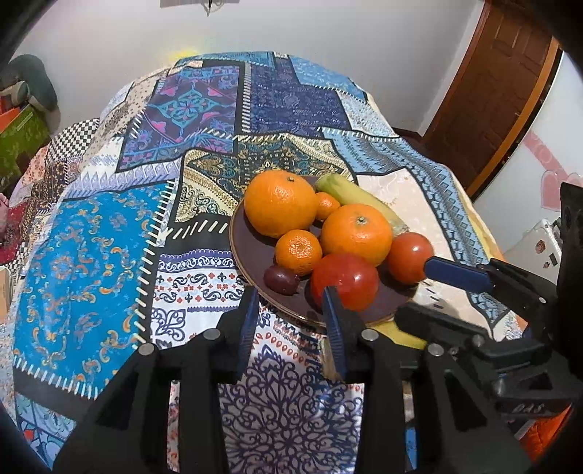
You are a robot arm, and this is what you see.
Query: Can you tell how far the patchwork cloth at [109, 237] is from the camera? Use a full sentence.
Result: In this image, the depth of the patchwork cloth at [109, 237] is roughly 179 mm.
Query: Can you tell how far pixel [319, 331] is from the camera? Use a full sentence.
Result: In this image, the depth of pixel [319, 331] is roughly 164 mm.
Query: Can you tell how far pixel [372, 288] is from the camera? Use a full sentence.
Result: In this image, the depth of pixel [372, 288] is roughly 145 mm.
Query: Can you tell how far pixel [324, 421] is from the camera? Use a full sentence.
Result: In this image, the depth of pixel [324, 421] is roughly 115 mm.
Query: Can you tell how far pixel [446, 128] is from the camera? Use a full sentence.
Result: In this image, the depth of pixel [446, 128] is roughly 1547 mm.
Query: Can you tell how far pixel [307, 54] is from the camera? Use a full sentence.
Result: In this image, the depth of pixel [307, 54] is roughly 1034 mm.
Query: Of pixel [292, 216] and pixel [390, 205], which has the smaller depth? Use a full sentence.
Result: In this photo, of pixel [292, 216] and pixel [390, 205], the one closer to the camera is pixel [292, 216].
